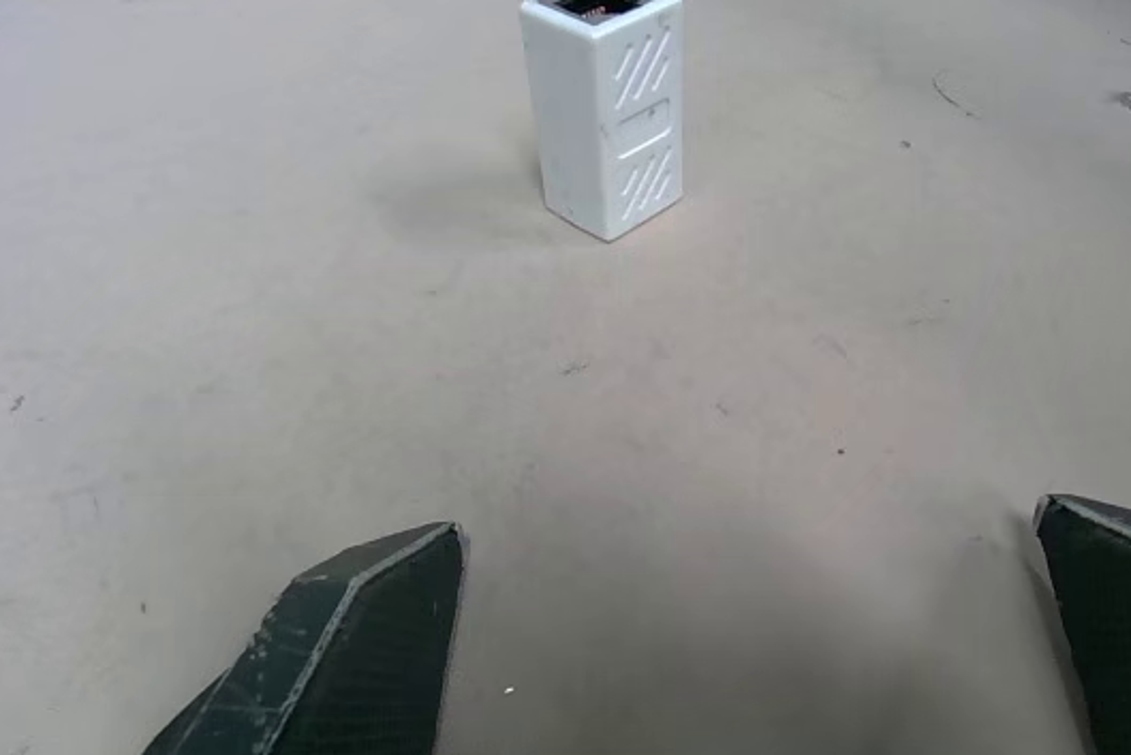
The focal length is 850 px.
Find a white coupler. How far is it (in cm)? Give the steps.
Pixel: (606, 110)
Edge pixels: (533, 112), (680, 112)
Span in the image = 680 - 533 = 147 px
True span: about 2.4 cm
Depth = focal length * true span / span in the image = 850 * 2.4 / 147 = 13.9 cm
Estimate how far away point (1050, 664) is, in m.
0.094
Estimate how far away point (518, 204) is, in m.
0.154
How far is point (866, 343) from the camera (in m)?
0.128
